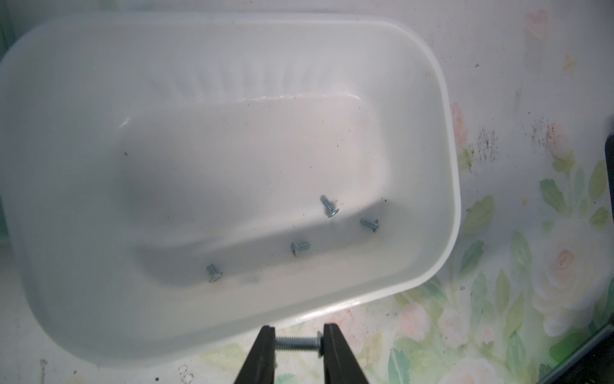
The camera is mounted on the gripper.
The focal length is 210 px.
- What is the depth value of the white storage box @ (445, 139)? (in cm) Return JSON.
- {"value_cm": 14.0}
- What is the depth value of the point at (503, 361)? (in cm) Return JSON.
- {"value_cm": 24.9}
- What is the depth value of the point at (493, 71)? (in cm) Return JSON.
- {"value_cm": 23.7}
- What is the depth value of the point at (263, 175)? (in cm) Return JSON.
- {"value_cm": 18.1}
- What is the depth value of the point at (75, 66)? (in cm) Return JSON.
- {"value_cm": 11.3}
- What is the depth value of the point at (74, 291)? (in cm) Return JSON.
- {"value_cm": 11.6}
